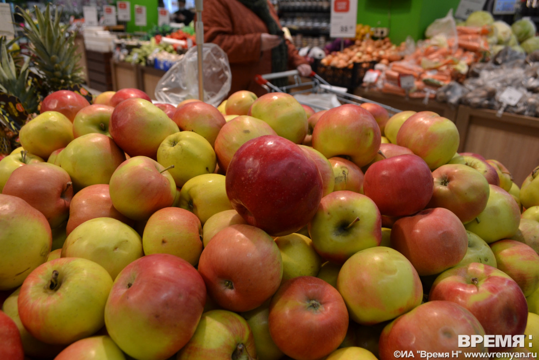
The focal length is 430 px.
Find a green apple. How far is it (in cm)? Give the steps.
Location: (64, 299)
Opposite edges: (22, 324), (108, 272)
Size in pixels = √((108 − 22)² + (324 − 272)²) = 100 px
True size ≈ 7.7 cm
Distance from the camera = focal length × true size ÷ size in pixels = 430 × 7.7 ÷ 100 = 33.1 cm
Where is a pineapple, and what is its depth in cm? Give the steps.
Location: (52, 50)
Opposite edges: (35, 7), (67, 87)
Size in pixels = √((67 − 35)² + (87 − 7)²) = 86 px
True size ≈ 15.8 cm
Distance from the camera = focal length × true size ÷ size in pixels = 430 × 15.8 ÷ 86 = 79.0 cm
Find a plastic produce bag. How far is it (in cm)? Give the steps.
Location: (189, 77)
Opposite edges: (155, 94), (229, 64)
Size in pixels = √((229 − 155)² + (94 − 64)²) = 80 px
True size ≈ 16.7 cm
Distance from the camera = focal length × true size ÷ size in pixels = 430 × 16.7 ÷ 80 = 89.8 cm
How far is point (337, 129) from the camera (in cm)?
44.3
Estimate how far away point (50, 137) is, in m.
0.473
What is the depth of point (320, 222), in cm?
38.1
